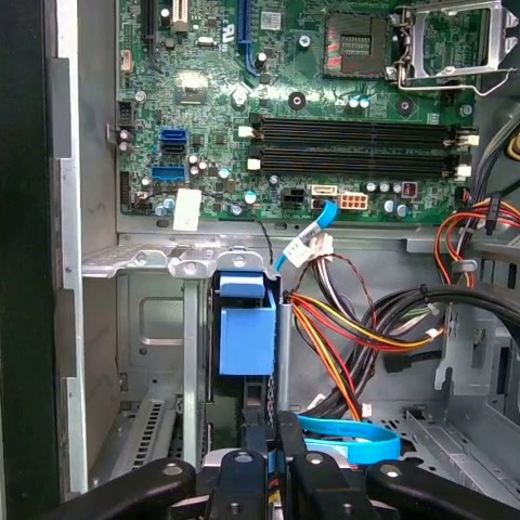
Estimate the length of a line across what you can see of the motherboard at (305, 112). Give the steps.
Physical size: about 24.4 cm
Opposite edges: (118, 112), (473, 112)
Apparent size = 473 - 118 = 355 px
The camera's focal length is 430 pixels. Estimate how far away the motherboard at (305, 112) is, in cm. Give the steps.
Depth = focal length * physical size / apparent size = 430 * 24.4 / 355 = 29.6 cm
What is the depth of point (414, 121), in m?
0.30
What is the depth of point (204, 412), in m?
0.17
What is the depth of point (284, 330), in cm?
17.5
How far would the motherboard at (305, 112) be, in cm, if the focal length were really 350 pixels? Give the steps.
Depth = focal length * physical size / apparent size = 350 * 24.4 / 355 = 24.1 cm
